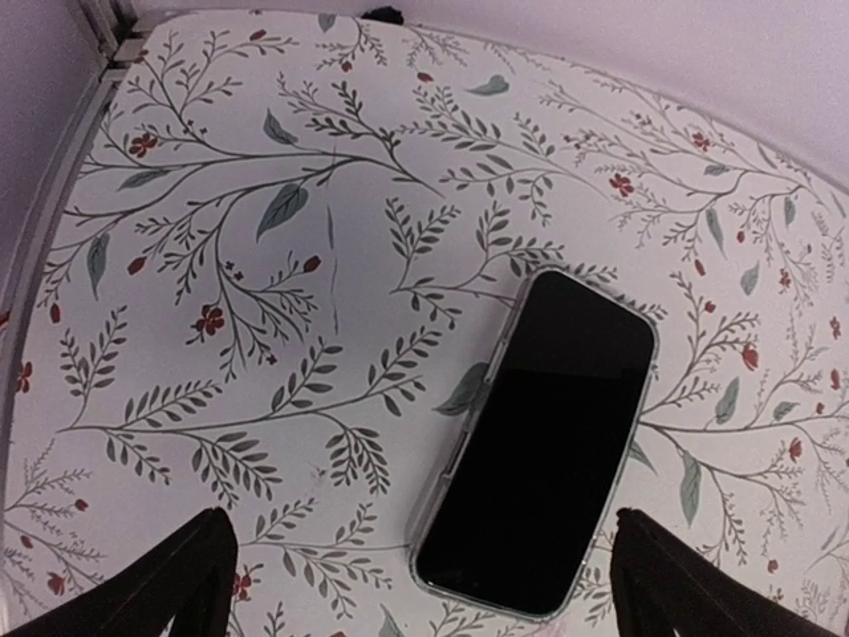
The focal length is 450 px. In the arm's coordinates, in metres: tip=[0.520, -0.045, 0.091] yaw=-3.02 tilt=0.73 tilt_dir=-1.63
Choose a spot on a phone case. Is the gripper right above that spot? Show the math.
Phone case: pixel (434, 491)
Where the gripper would land: (390, 495)
Offset right in the picture ~ 0.018 m
Offset up in the picture ~ 0.001 m
Picture right, in the arm's axes = (cos(yaw), sin(yaw)) = (cos(-3.02), sin(-3.02)) = (-0.993, -0.121)
Picture up, in the arm's axes = (-sin(yaw), cos(yaw)) = (0.121, -0.993)
Move = offset right * picture right + offset up * picture up = 0.018 * (-0.993, -0.121) + 0.001 * (0.121, -0.993) = (-0.018, -0.003) m
New position = tip + move = (0.520, -0.045) + (-0.018, -0.003) = (0.502, -0.048) m
Length of the move = sqrt((-0.018)**2 + (-0.003)**2) = 0.018 m
Lined up (within 0.02 m)? 0.018 < 0.02, so yes
